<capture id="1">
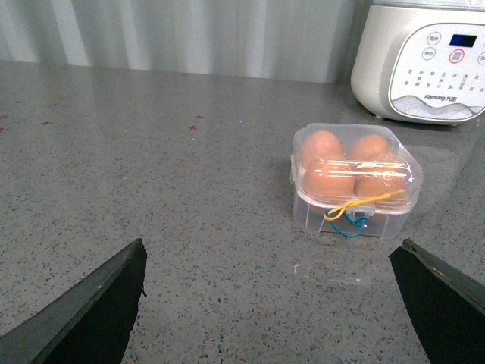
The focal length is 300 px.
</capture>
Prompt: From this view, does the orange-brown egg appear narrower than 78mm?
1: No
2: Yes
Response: 2

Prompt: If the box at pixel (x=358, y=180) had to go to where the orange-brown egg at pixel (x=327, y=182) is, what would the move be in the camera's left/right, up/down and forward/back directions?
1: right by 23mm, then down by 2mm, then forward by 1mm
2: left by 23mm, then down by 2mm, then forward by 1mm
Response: 2

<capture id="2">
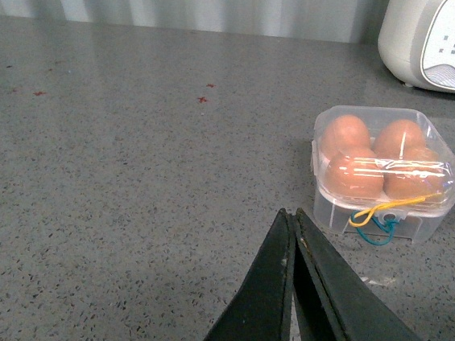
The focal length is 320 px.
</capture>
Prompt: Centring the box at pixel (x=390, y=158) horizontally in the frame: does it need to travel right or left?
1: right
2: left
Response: 2

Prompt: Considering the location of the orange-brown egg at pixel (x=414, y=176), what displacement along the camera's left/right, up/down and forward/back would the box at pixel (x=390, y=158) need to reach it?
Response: Right by 12mm, then down by 12mm, then back by 9mm.

